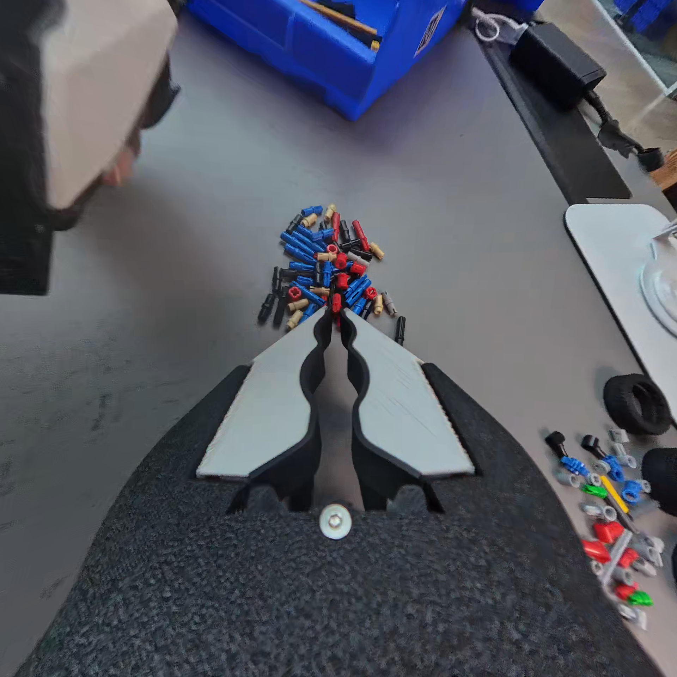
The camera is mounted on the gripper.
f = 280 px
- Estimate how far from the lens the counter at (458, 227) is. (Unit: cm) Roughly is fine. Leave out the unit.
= 23
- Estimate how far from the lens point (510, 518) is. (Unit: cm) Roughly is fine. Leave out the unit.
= 6
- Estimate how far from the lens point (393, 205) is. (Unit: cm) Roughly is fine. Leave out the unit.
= 22
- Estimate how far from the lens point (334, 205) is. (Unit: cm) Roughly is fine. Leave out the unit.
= 20
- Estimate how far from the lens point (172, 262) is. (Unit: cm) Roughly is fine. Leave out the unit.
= 16
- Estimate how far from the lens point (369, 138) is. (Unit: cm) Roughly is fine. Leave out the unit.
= 24
